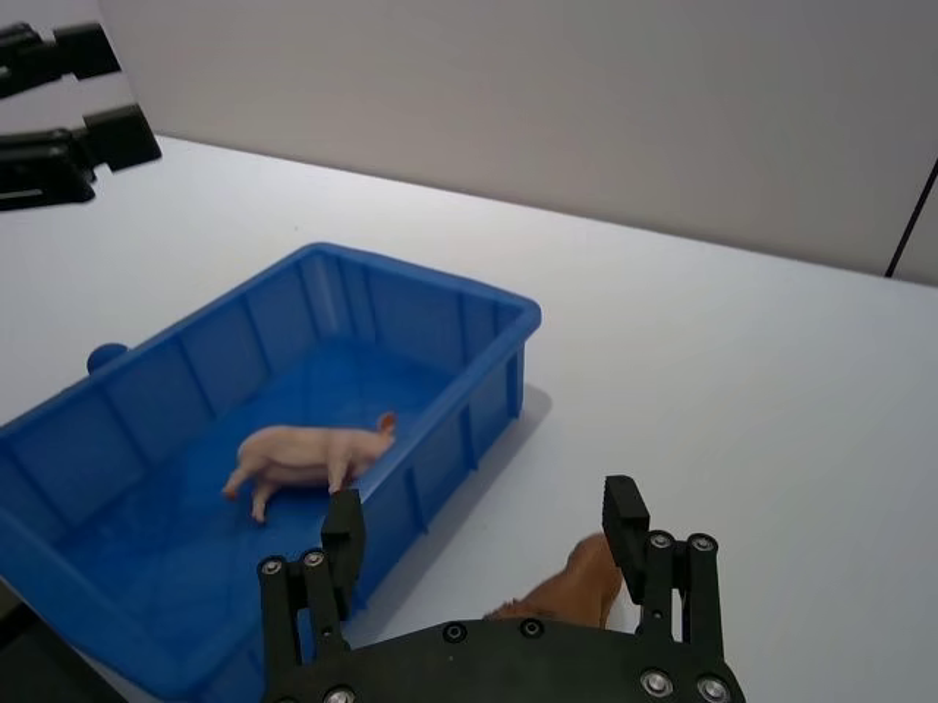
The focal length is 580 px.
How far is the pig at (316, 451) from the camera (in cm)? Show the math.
Actual size ≈ 10.5 cm
Endpoints: (223, 493), (394, 418)
Size in the image = √((394 − 223)² + (493 − 418)²) = 187 px
Depth = focal length × actual size ÷ size in the image = 580 × 10.5 ÷ 187 = 32.6 cm
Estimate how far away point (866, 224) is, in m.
0.444
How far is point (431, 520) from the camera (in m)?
0.296
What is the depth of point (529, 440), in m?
0.339
